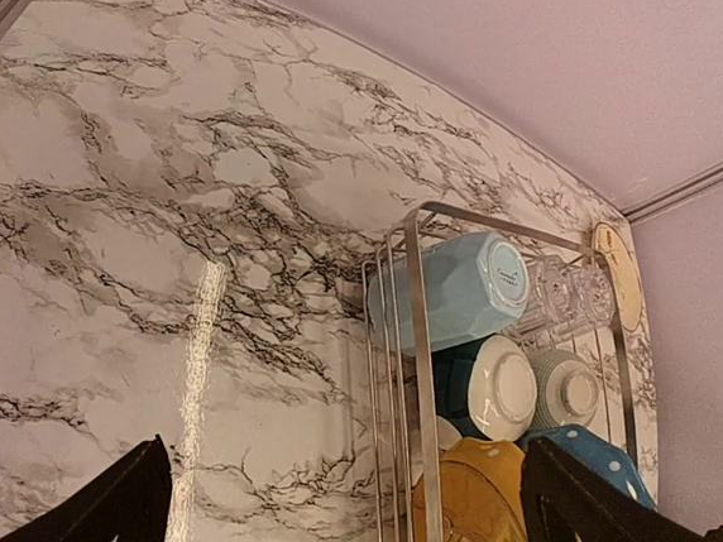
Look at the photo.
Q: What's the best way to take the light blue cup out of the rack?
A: Grip it gently around its sides and lift it slowly so it doesn't knock against the dishes beside it.
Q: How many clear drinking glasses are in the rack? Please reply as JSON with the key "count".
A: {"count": 2}
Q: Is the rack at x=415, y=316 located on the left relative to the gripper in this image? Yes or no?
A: no
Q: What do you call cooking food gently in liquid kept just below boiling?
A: Simmering
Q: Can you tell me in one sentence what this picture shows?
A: A metal rack filled with colourful dishes stands on a white marble-patterned surface, with a gripper's dark fingers at the bottom edge.
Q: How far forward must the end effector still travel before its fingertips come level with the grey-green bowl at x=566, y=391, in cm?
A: 20.6 cm
